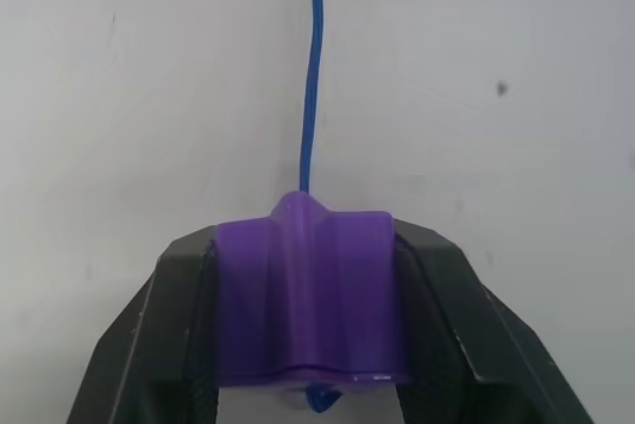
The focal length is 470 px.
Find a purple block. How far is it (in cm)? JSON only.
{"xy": [306, 295], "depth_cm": 7.3}
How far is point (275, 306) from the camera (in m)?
0.08
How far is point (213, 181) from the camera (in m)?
0.11
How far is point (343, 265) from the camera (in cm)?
7.8
